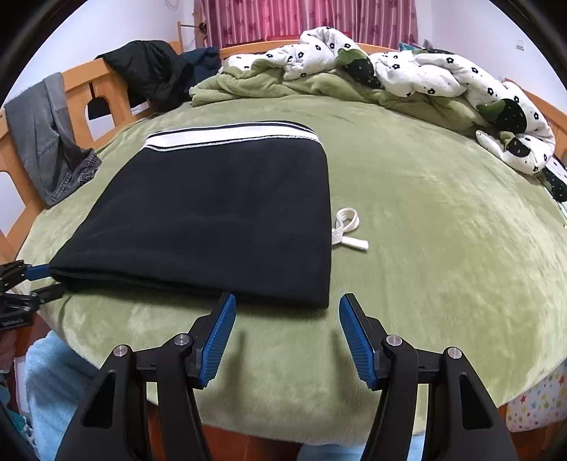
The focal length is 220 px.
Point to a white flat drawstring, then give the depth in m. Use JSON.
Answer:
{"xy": [346, 231], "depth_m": 0.210}

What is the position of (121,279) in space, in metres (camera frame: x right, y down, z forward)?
(-0.141, 0.032, 0.145)

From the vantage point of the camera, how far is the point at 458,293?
0.15 m

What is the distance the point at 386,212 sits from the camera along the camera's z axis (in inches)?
9.09

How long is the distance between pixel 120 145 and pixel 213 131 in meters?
0.57

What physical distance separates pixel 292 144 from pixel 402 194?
0.15 m

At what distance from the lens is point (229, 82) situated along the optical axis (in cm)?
66.8

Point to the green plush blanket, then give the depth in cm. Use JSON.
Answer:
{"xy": [425, 248], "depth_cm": 19.3}

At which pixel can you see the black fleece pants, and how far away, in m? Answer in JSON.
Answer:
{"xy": [209, 220], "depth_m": 0.174}

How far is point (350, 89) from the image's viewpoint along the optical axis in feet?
1.98

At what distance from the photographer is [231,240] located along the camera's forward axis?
0.16 m

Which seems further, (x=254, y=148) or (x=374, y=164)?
(x=374, y=164)

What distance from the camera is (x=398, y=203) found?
0.24 meters

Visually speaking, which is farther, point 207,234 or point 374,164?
point 374,164

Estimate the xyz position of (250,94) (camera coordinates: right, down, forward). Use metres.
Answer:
(-0.141, -0.558, 0.684)

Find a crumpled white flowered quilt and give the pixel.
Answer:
(425,71)

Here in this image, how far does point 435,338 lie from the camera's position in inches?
5.25

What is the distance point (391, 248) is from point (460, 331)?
10.6 cm

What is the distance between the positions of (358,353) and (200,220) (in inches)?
6.06

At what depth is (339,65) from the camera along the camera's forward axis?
1.871 feet

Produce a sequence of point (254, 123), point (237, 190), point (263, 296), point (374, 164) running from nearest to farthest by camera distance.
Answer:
point (263, 296)
point (237, 190)
point (254, 123)
point (374, 164)
